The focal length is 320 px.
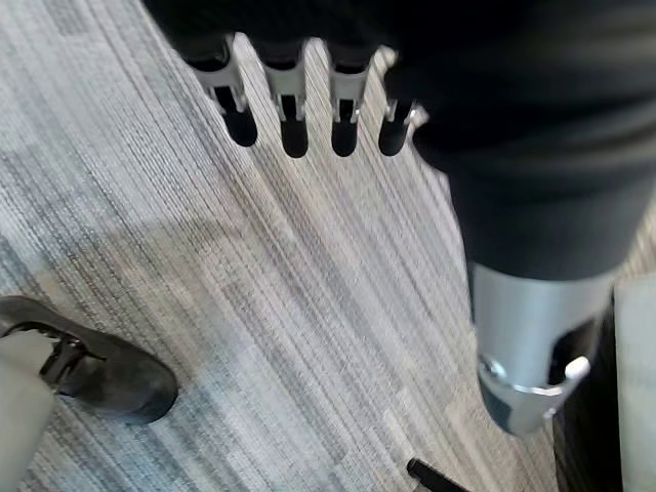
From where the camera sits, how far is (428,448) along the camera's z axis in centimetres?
49.5

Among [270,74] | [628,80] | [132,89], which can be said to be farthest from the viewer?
[132,89]

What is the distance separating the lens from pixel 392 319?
479 millimetres

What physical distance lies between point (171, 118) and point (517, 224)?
411 millimetres

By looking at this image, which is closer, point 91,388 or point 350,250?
point 91,388

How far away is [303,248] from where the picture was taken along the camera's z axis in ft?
1.41

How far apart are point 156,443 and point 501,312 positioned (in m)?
0.40

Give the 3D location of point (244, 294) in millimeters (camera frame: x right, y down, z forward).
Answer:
(-110, 36, 395)

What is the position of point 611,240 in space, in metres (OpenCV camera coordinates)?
(0.054, -0.005, 0.063)

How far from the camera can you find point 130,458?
1.132 feet

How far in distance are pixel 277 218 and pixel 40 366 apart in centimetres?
26.6

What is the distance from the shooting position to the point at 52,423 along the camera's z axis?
1.015 ft

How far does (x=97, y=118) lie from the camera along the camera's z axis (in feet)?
1.12

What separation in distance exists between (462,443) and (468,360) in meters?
0.13

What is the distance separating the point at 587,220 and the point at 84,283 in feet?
1.32

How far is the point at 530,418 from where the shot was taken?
0.351 feet

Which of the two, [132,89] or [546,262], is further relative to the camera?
[132,89]

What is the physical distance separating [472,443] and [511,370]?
0.54m

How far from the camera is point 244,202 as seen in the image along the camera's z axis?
1.313 ft

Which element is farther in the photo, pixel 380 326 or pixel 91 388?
pixel 380 326

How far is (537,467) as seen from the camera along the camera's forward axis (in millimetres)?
592

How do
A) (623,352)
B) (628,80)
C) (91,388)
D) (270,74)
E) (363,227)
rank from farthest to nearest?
(623,352), (363,227), (91,388), (270,74), (628,80)

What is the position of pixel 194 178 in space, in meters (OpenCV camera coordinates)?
(-0.164, -0.101, 0.377)
